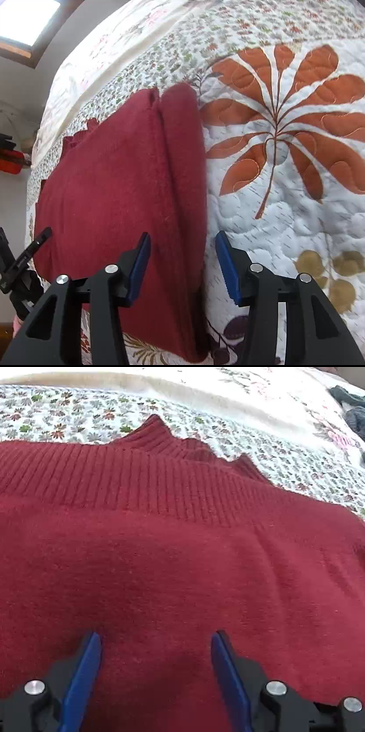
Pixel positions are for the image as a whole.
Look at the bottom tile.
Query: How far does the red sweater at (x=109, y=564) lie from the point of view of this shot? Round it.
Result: Close to 15 cm.
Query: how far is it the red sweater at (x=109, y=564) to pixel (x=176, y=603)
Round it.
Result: Roughly 4 cm in a straight line.
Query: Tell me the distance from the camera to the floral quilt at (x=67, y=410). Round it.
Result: 24 cm or so.
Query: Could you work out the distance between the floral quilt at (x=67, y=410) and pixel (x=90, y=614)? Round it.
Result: Somewhere around 23 cm.
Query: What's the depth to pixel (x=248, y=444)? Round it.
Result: It's about 33 cm away.
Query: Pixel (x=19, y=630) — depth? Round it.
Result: Roughly 11 cm from the viewpoint.
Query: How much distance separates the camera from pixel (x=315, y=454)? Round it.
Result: Close to 39 cm.
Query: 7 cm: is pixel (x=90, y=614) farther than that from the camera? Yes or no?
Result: Yes
